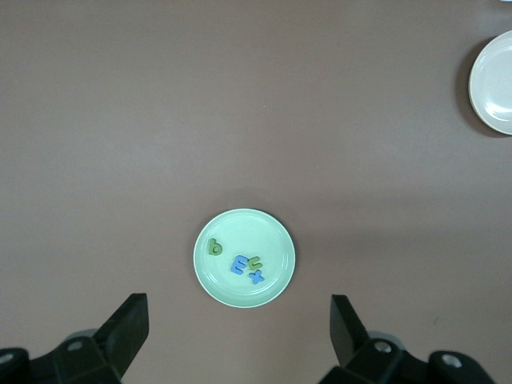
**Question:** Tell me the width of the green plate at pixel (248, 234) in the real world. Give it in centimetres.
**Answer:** I'd put it at 19.9 centimeters.

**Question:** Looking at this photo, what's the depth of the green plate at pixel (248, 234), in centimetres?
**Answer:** The camera is 62.8 centimeters from the green plate at pixel (248, 234).

